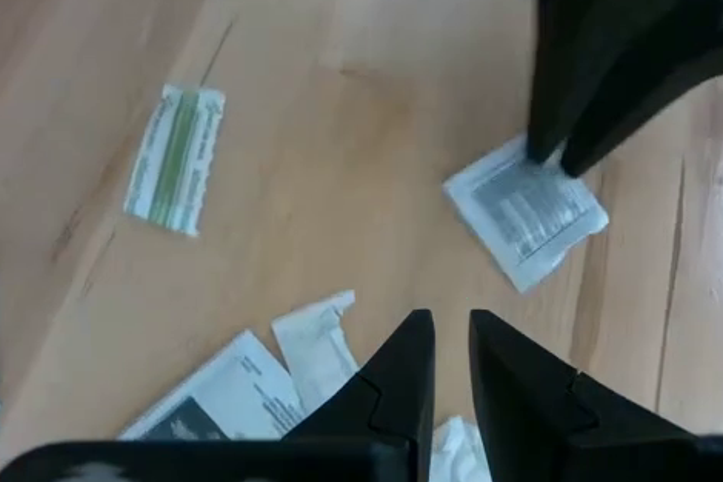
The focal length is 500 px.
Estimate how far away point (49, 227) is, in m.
0.16
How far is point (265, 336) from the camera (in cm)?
16.9
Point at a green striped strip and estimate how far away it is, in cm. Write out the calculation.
Position in the image: (177, 153)
Edge pixels: (140, 149), (209, 164)
Span in pixels = √((209 - 140)² + (164 - 149)²) = 71 px
Real span ≈ 2.3 cm
Depth = focal length × real span / span in pixels = 500 × 2.3 / 71 = 16.2 cm
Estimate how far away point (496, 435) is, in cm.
8.6
